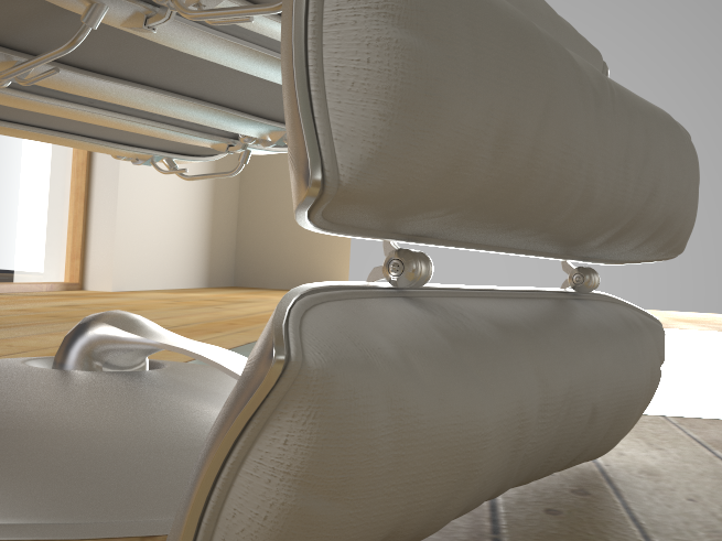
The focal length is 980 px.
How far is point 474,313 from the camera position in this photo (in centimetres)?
55

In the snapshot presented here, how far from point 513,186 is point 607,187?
14 cm

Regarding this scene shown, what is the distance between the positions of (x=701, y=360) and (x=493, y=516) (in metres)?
1.54

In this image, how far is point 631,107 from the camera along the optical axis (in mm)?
614

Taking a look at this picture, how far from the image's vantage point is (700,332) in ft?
11.0

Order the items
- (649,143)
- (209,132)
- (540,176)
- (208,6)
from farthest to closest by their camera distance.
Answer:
(209,132)
(649,143)
(208,6)
(540,176)

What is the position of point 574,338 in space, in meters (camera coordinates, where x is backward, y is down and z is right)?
(-0.64, 0.05, 0.14)

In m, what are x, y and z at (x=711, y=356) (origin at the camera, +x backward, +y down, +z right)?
(-2.18, 0.20, 0.80)

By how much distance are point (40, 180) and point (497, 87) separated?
368cm

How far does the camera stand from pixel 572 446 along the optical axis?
64cm

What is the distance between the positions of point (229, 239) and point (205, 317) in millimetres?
3545

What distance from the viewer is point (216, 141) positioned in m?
0.90

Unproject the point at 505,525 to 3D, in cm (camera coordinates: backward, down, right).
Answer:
(-61, 16, 9)

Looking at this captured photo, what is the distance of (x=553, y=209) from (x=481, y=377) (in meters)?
0.10

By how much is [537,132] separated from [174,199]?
4710mm

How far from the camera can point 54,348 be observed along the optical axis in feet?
5.29

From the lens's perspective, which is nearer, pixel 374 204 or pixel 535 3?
pixel 374 204

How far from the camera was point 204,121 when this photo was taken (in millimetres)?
825

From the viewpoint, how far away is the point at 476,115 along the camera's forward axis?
16.0 inches

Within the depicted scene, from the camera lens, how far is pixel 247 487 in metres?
0.39

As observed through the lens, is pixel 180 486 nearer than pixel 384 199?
No

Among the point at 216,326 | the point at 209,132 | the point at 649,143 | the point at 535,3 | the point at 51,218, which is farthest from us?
the point at 51,218

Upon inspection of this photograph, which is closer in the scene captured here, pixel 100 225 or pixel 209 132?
pixel 209 132
